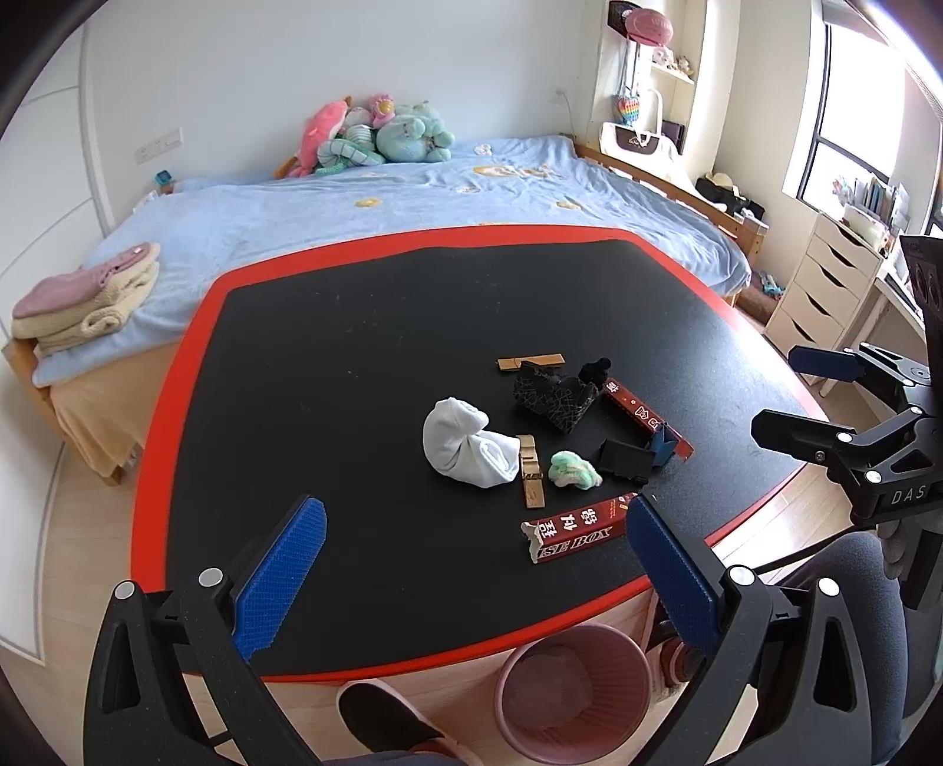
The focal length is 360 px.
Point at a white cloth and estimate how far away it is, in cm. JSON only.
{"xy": [460, 451], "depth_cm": 22.6}
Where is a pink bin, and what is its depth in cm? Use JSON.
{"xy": [574, 692], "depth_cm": 44.6}
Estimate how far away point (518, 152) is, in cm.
128.0
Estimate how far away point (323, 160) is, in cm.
101.3
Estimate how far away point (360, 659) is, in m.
0.15
